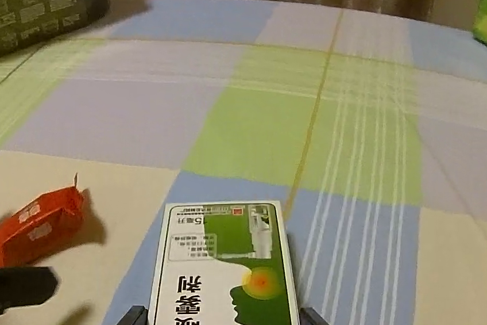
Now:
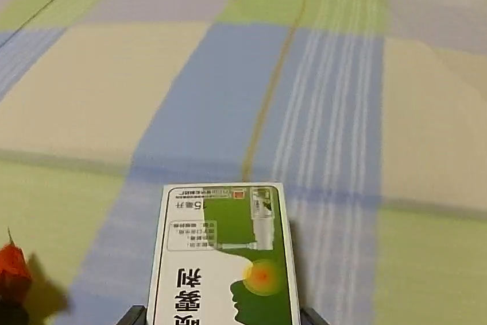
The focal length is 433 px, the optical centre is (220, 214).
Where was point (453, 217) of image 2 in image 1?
out of view
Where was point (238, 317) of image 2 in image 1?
moved
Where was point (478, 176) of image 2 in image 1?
out of view
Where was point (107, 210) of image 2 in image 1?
out of view
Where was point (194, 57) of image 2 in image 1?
[147, 243]
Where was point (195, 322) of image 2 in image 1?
moved
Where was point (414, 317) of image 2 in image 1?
out of view
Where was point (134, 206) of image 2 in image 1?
out of view
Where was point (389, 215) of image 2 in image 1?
out of view
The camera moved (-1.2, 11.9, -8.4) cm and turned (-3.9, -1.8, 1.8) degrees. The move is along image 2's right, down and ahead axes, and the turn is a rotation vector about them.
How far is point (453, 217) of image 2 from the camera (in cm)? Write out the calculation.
In image 1: out of view, so can't triangulate
Depth ≈ 20.3 cm
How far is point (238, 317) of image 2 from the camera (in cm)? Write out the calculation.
In image 1: it moved, so can't triangulate
Depth ≈ 13.1 cm
